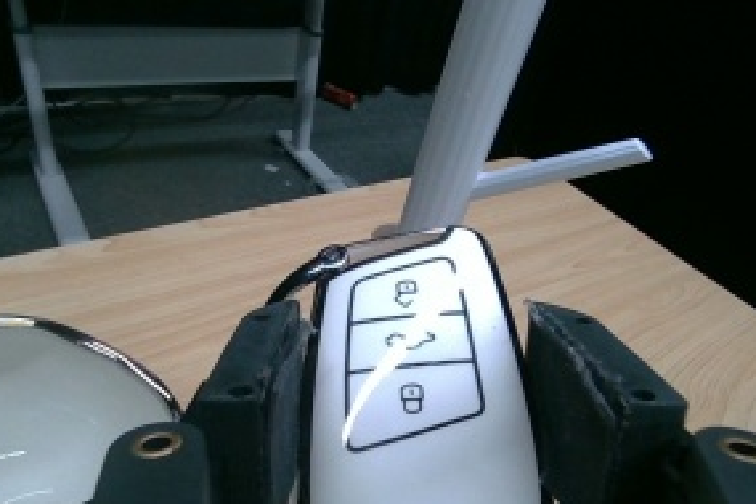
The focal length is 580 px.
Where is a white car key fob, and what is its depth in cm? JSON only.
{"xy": [425, 502], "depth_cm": 8.5}
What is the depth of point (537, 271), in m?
0.491
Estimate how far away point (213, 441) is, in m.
0.071
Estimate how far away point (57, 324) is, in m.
0.220
